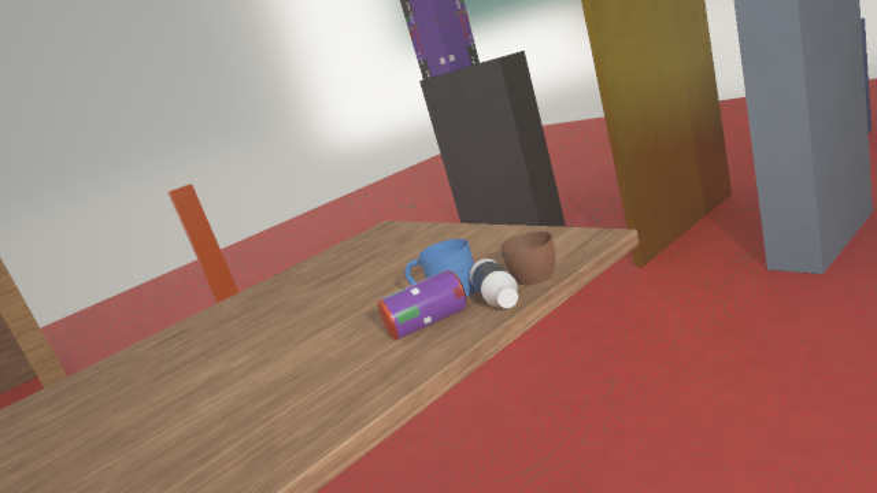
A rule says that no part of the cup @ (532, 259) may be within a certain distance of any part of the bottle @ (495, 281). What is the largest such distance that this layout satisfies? ~0.008 metres
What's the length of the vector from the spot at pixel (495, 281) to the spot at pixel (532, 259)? ~0.078 metres
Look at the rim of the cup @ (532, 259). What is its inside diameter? ~0.082 metres
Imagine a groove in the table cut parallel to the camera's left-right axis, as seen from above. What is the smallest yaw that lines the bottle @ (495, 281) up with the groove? ~78 degrees
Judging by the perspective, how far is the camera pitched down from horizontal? ~17 degrees
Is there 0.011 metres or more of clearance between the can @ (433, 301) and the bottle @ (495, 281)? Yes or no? Yes
